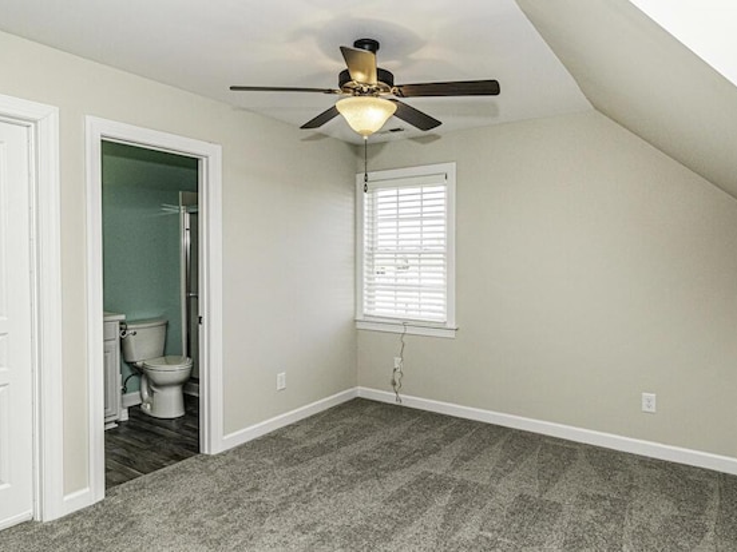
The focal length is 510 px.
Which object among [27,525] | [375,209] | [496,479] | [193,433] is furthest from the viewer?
[375,209]

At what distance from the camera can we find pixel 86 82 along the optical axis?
9.12 ft

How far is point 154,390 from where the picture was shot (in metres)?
4.40

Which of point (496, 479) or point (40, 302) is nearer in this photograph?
point (40, 302)

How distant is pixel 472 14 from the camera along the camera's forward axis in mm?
2225

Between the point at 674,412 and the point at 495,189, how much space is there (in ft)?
6.66

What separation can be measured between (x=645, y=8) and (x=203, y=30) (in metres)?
1.91

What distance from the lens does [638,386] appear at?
11.6ft

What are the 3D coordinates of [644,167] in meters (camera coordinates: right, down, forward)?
(1.87, -0.74, 3.45)

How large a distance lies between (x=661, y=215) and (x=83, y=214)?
140 inches

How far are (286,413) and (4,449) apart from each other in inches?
76.6

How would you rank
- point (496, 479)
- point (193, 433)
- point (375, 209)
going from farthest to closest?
point (375, 209)
point (193, 433)
point (496, 479)

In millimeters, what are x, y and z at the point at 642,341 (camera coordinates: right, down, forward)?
(1886, 451, 3501)

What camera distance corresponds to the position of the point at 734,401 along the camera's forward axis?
127 inches

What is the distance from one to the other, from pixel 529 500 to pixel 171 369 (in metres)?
2.93

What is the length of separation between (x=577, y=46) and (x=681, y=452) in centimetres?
272

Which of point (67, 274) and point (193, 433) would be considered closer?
point (67, 274)

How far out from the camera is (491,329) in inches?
163

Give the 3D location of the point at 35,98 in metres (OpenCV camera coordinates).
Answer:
(-1.67, -0.89, 2.57)

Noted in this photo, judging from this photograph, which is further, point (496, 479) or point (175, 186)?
point (175, 186)

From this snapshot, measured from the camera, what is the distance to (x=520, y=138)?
3.95 metres

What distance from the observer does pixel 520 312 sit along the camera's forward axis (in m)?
3.99

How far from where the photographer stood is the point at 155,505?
2.78m
